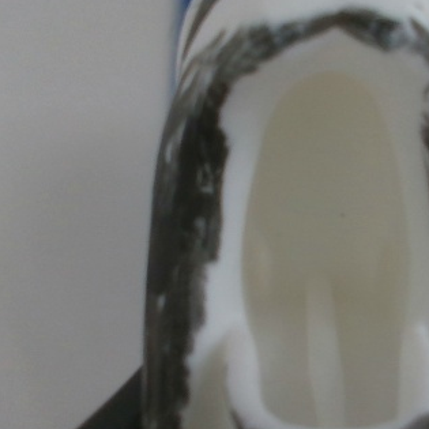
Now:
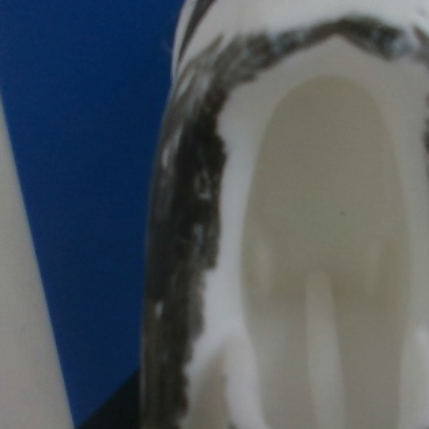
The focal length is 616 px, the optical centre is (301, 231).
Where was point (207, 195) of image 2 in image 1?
moved
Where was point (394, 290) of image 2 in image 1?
moved
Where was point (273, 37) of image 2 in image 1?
moved
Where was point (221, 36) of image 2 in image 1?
moved
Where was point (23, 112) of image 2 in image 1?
hidden
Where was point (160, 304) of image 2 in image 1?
on the gripper
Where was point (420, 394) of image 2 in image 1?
moved
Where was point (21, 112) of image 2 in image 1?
hidden
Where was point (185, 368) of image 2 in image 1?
on the gripper
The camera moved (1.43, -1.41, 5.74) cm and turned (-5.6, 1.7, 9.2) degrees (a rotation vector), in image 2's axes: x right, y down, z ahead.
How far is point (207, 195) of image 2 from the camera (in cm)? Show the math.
In image 1: it moved, so can't triangulate
Depth: about 7.9 cm
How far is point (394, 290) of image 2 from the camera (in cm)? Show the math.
In image 1: it moved, so can't triangulate
Depth: about 10.4 cm
